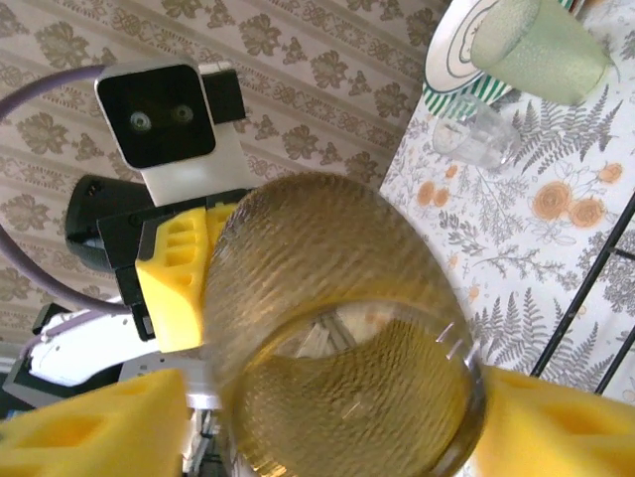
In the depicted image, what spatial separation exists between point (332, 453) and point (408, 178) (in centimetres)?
61.2

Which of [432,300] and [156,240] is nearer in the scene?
[432,300]

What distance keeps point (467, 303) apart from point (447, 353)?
415mm

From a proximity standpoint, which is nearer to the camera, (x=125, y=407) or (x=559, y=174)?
(x=125, y=407)

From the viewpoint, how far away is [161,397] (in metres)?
0.08

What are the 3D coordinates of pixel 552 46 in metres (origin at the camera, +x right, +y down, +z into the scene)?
(0.208, -0.172, 0.343)

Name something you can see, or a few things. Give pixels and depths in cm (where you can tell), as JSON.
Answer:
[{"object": "cup", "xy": [327, 297], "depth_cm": 6.7}, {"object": "clear glass", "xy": [476, 138]}]

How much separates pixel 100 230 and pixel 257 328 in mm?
141

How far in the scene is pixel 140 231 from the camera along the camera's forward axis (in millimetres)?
179

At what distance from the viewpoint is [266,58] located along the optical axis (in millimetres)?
673

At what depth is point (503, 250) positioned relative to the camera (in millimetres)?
430

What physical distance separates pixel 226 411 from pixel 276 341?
0.02 metres

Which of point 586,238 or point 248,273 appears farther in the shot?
point 586,238

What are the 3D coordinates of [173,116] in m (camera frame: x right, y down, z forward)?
(-0.065, -0.054, 0.171)

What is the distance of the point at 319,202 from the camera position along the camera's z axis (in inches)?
3.61

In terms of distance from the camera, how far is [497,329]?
0.41 m

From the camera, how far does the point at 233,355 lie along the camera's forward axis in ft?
0.23

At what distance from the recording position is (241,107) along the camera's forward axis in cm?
18.0
